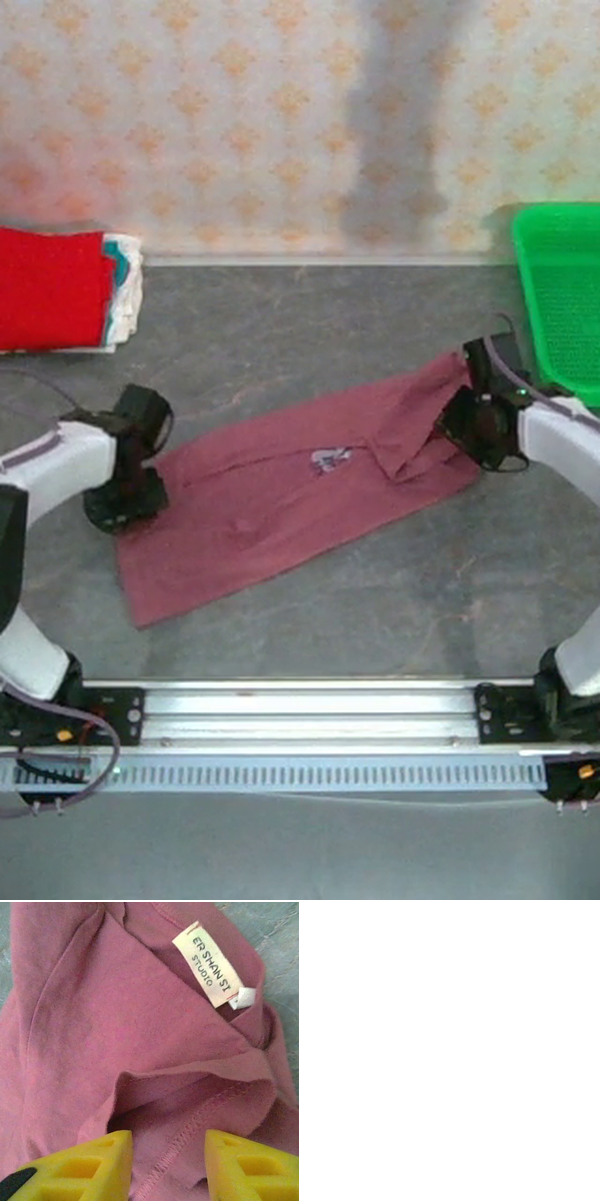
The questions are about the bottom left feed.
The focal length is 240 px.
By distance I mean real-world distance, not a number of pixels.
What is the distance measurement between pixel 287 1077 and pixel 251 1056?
2.6 cm

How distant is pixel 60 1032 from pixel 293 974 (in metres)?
0.134

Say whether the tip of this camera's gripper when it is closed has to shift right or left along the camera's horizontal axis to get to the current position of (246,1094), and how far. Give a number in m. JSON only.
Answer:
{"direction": "right", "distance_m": 0.031}

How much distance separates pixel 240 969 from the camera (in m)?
0.117

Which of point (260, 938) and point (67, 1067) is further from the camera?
point (67, 1067)

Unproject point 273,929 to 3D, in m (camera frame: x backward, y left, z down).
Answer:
(-0.110, -0.059, -0.058)

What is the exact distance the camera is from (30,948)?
136mm

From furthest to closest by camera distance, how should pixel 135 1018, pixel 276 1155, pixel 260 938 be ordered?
pixel 135 1018 > pixel 260 938 > pixel 276 1155

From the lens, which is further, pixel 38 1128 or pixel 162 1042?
pixel 38 1128

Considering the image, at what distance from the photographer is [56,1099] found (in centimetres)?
16.4

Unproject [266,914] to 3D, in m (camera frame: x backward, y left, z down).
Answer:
(-0.111, -0.056, -0.065)

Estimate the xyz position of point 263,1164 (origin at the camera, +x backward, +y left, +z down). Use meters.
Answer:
(-0.069, -0.033, 0.033)

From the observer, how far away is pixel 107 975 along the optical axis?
14.4cm

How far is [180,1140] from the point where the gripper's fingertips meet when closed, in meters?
0.014

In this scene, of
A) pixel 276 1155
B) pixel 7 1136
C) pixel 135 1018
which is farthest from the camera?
pixel 7 1136

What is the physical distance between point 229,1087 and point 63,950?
11.6 cm

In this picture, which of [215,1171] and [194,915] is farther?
[194,915]

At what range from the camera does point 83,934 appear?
0.458 ft

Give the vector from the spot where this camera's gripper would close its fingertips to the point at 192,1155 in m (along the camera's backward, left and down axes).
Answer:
(-0.010, -0.011, 0.010)

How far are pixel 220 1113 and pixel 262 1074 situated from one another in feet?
0.082

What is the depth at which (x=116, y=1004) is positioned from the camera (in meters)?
0.143

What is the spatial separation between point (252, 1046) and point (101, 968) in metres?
0.096

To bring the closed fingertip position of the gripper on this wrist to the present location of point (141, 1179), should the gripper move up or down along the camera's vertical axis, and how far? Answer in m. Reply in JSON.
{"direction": "down", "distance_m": 0.024}

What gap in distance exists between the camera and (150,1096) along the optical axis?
0.377 feet

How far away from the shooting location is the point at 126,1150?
81 millimetres

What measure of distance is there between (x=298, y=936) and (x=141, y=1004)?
8.4 centimetres

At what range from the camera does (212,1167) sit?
78mm
